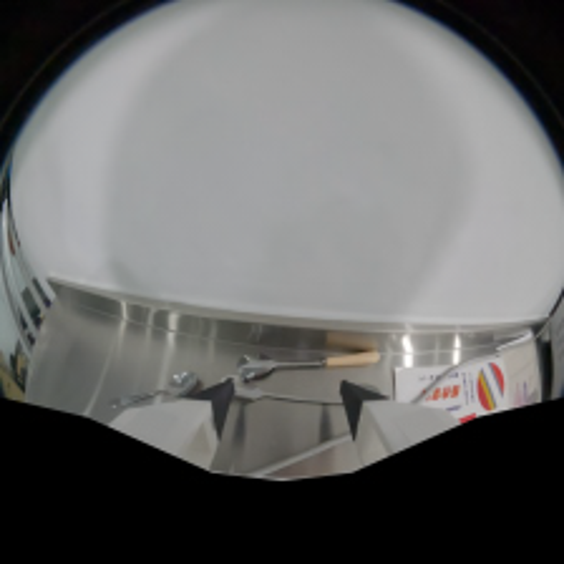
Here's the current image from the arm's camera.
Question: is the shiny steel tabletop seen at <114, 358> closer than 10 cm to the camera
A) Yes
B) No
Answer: B

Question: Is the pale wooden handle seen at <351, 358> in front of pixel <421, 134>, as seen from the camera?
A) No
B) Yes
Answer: A

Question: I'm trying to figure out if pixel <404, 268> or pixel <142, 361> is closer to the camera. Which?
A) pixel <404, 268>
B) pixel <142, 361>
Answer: A

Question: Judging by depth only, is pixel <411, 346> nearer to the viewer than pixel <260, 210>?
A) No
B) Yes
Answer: A

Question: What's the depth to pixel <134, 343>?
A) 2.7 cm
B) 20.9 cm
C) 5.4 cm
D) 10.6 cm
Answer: B

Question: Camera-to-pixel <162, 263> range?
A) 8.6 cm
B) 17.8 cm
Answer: B

